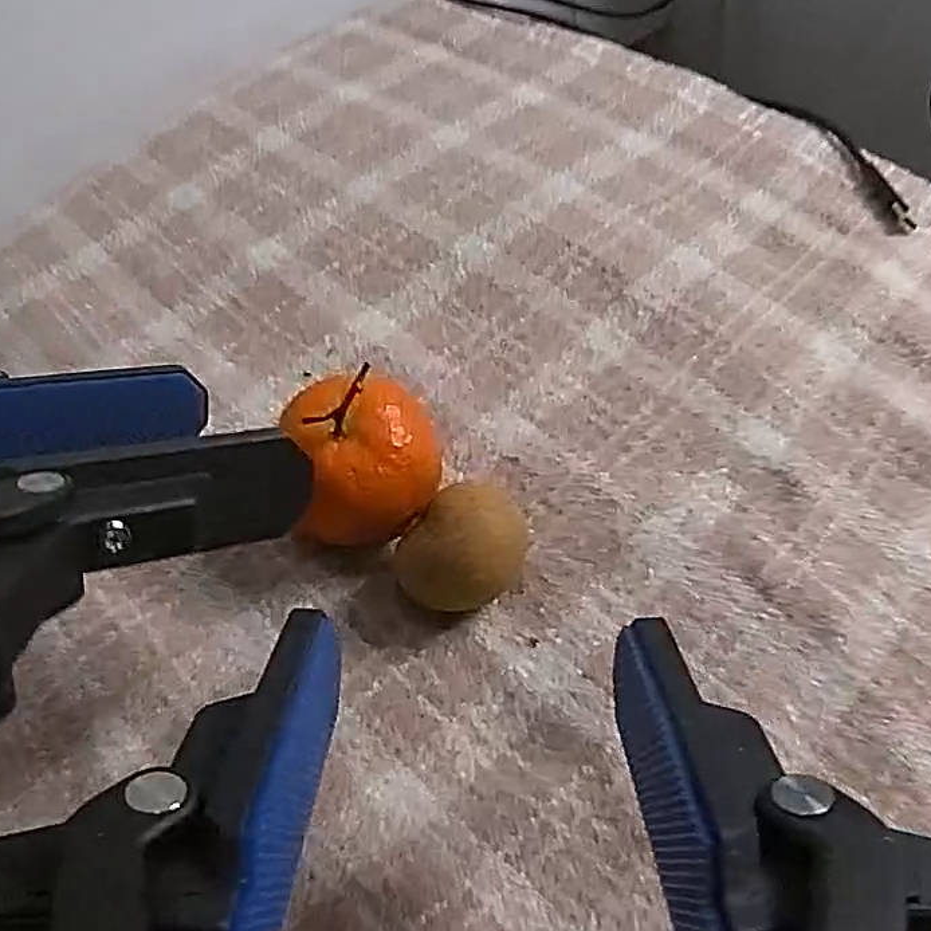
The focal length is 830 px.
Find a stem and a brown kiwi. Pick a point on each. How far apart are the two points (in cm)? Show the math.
Stem: pixel (341, 411), depth ≈ 16.8 cm
Brown kiwi: pixel (463, 548), depth ≈ 16.3 cm
Gap in the image plane ≈ 3.7 cm
Depth gap = 16.8 - 16.3 = 0.5 cm
Total distance = √(gap in the image plane² + depth gap²) = √(3.7² + 0.5²) = 3.7 cm
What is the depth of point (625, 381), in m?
0.206
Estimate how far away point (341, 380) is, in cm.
17.7
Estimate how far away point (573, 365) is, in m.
0.210
